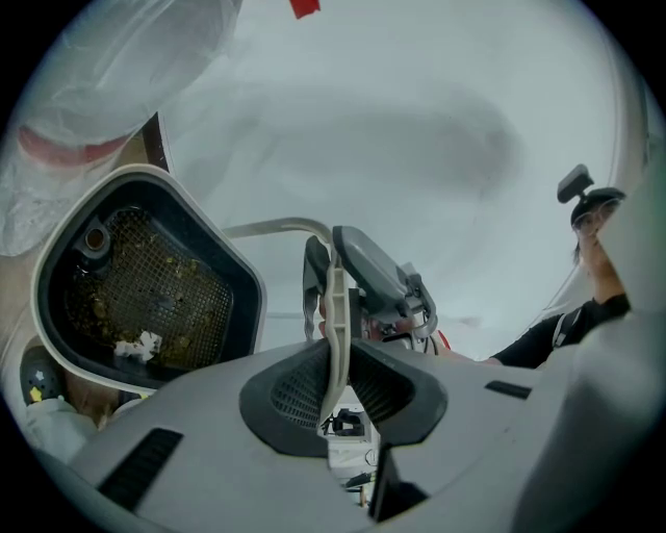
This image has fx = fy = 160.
What's the z-distance of point <479, 261> from the camera?
Answer:
0.385 meters.
Determine whether point <295, 388> is positioned at a distance of less than 0.1 meters from the camera.
Answer:
Yes.
How much distance separates the camera from point <407, 261>?
Answer:
0.393 meters.
Quick one: point <356, 131> or point <461, 308>, which is farther out from the camera?
Answer:
Point <461, 308>.
Point <356, 131> to point <317, 383>, how far?
Answer:
0.366 meters.
How do point <210, 159> and point <317, 383> compare, which is closer to the camera?
Answer:
Point <317, 383>.
Determine the distance from point <479, 261> to point <407, 261>.
Answer:
0.256 meters.
